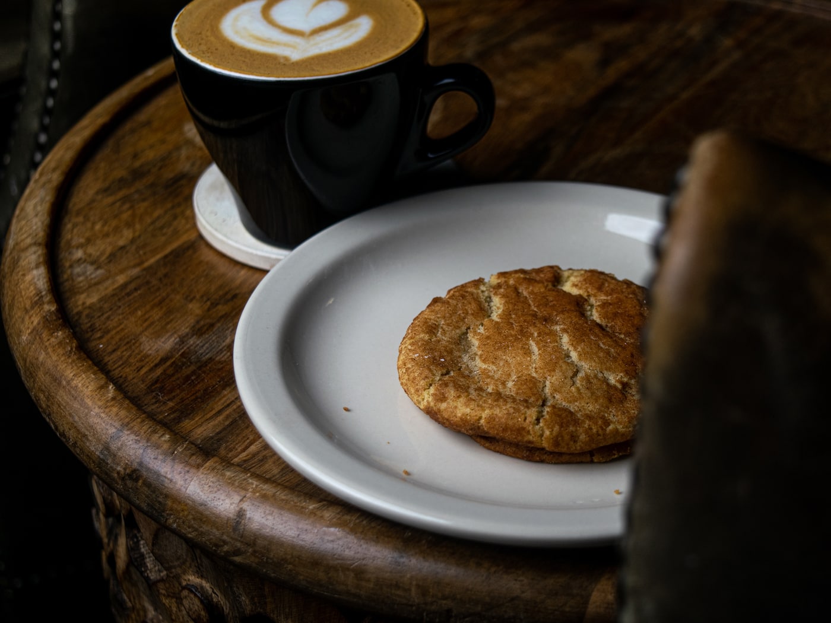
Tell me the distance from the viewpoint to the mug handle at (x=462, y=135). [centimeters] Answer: About 51.4 cm from the camera.
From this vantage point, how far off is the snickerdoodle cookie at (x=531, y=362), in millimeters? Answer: About 412 mm.
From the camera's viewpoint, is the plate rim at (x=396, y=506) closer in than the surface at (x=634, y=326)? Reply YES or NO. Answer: YES
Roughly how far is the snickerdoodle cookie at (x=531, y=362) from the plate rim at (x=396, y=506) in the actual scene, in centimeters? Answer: About 7.6 cm apart.
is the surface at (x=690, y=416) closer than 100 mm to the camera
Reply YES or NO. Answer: NO
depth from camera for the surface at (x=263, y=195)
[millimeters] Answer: Roughly 492 mm.
